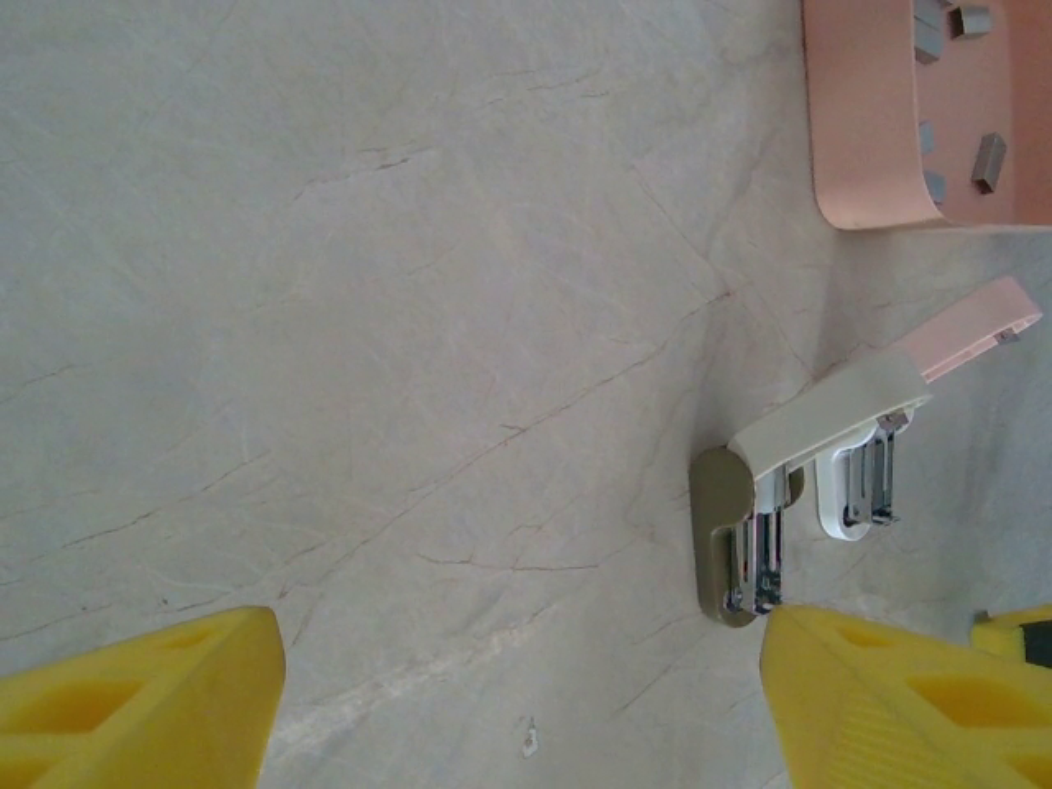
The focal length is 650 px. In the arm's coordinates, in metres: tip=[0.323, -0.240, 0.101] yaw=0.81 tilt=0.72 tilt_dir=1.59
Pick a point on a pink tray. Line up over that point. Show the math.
Pink tray: pixel (863, 148)
Spot straight below the gripper: (348, 547)
Gap right in the image: about 0.176 m
Gap up in the image: about 0.127 m
Image right, in the arm's axes = (cos(yaw), sin(yaw)) = (cos(0.81), sin(0.81)) = (0.689, 0.724)
Image up, in the arm's axes = (-sin(yaw), cos(yaw)) = (-0.724, 0.689)
Move = gap right * image right + gap up * image up = 0.176 * (0.689, 0.724) + 0.127 * (-0.724, 0.689) = (0.029, 0.215) m
Target = tip + move = (0.323, -0.240) + (0.029, 0.215) = (0.352, -0.025) m
Length of the move = sqrt(0.029^2 + 0.215^2) = 0.217 m
Lined up already (within 0.02 m)? 0.217 >= 0.02, so no
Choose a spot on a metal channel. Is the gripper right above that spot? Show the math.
Metal channel: pixel (753, 567)
Spot straight below the gripper: (348, 547)
Gap right in the image: about 0.128 m
Gap up in the image: about -0.018 m
Image right, in the arm's axes = (cos(yaw), sin(yaw)) = (cos(0.81), sin(0.81)) = (0.689, 0.724)
Image up, in the arm's axes = (-sin(yaw), cos(yaw)) = (-0.724, 0.689)
Move = gap right * image right + gap up * image up = 0.128 * (0.689, 0.724) + (-0.018) * (-0.724, 0.689) = (0.101, 0.080) m
Target = tip + move = (0.323, -0.240) + (0.101, 0.080) = (0.424, -0.160) m
Length of the move = sqrt(0.101^2 + 0.080^2) = 0.129 m
Lined up (within 0.02 m)? 0.129 >= 0.02, so no
